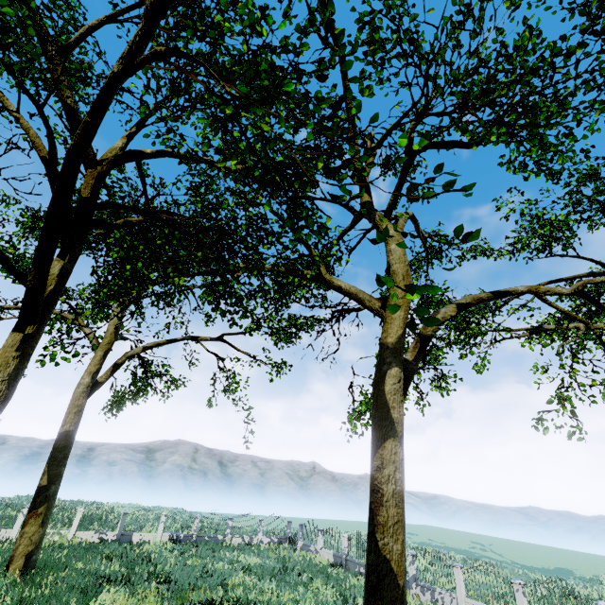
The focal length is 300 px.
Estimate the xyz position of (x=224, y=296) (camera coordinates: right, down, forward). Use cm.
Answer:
(-258, -20, 1000)

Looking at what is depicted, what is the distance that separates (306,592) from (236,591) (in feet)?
13.1

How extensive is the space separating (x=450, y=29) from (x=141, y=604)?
79.7 feet

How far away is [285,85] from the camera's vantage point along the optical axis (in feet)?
14.3

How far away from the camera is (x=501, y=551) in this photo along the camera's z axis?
46125mm

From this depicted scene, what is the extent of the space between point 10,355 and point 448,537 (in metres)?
75.8

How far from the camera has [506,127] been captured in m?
8.59

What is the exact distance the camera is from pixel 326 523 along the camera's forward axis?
60.0 meters

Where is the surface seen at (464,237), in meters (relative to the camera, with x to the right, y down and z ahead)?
(1.79, -0.71, 3.34)

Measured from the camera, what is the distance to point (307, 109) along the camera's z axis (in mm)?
4660

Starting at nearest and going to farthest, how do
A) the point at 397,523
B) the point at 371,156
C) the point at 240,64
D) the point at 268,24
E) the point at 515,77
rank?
the point at 268,24
the point at 397,523
the point at 240,64
the point at 515,77
the point at 371,156

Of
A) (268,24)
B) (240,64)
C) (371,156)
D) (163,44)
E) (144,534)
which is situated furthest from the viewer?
(144,534)

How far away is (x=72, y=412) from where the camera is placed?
18125 millimetres

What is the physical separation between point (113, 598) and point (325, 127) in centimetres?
1944

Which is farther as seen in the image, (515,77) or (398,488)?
(515,77)

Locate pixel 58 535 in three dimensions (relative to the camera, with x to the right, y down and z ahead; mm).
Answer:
(-17633, 16814, 21828)

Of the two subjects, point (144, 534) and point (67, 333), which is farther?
point (144, 534)

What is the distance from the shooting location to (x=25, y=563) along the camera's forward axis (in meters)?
15.1

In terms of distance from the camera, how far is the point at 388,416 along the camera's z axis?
6.91 metres

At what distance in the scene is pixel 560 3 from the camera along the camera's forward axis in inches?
368

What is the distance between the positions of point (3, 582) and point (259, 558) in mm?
14783

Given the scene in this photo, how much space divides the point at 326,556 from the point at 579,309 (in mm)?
28351

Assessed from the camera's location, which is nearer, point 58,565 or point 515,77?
point 515,77
